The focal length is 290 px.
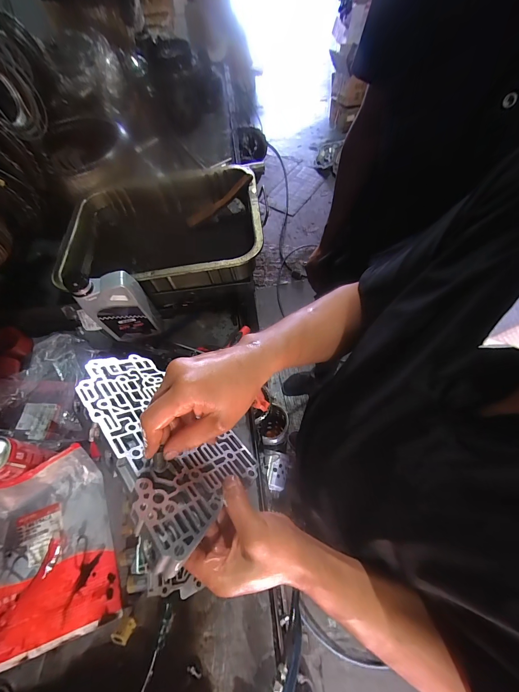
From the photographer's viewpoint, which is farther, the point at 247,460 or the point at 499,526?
the point at 247,460

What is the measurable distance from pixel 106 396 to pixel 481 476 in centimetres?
35.3

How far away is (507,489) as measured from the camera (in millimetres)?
189

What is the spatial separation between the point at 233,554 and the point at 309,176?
2.321 meters

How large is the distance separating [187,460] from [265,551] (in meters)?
0.111

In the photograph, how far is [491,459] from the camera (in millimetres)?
199

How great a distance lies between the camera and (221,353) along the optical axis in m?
0.295

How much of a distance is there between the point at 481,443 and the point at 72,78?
1.476m

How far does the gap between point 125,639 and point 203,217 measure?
33.46 inches

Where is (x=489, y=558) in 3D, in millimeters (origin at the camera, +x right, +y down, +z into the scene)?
(150, 139, 192)

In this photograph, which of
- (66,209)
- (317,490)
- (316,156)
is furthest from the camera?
(316,156)

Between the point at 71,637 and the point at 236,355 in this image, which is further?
the point at 71,637

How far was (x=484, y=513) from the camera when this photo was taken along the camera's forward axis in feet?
0.646

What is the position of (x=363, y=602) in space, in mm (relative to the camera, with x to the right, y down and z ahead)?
(99, 244, 280)

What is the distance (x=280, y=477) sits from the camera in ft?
3.925

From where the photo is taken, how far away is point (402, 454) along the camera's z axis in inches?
10.49

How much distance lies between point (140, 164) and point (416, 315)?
0.913m

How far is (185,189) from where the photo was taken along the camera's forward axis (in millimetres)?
824

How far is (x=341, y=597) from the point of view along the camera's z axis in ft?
0.902

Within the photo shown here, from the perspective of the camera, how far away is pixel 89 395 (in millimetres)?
326

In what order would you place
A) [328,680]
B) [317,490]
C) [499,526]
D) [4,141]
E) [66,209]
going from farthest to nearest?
[328,680], [66,209], [4,141], [317,490], [499,526]

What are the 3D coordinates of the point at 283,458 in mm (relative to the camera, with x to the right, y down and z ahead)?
(99, 471, 1233)

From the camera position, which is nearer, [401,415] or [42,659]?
[401,415]
